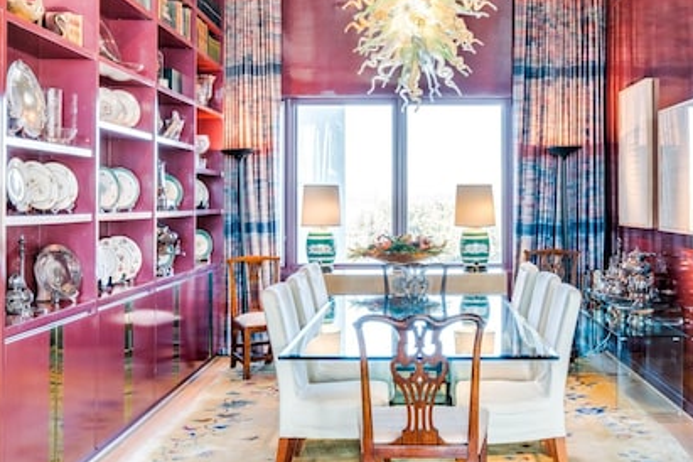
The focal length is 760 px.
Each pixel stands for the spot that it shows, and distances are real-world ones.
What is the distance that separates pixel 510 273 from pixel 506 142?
48.1 inches

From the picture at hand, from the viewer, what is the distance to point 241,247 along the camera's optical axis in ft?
22.7

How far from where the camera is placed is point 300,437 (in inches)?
141

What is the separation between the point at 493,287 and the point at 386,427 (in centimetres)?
353

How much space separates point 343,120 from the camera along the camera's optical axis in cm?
709

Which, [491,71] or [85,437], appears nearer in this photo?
[85,437]

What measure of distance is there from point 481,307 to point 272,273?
2664 millimetres

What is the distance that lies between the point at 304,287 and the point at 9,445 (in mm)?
1865

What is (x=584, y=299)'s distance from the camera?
6.39 metres

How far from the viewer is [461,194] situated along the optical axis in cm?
643

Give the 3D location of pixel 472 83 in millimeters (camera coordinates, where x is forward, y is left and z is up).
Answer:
(6893, -1160, 1352)

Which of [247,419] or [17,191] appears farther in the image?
[247,419]

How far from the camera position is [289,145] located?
23.3 feet

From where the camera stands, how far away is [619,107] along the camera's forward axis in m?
6.23

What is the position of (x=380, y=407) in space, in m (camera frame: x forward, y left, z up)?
(3.58, -0.16, -0.82)

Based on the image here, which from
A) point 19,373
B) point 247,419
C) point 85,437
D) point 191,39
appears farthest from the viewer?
point 191,39

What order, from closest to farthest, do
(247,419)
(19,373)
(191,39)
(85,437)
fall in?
(19,373)
(85,437)
(247,419)
(191,39)

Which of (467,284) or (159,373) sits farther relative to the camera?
(467,284)

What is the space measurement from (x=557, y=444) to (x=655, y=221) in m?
2.45

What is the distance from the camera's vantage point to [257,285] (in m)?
6.70

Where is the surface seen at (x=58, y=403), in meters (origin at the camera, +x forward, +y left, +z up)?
(3.65, 1.31, -0.79)

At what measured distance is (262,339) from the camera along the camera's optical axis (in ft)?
21.9

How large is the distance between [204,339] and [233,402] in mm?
1135
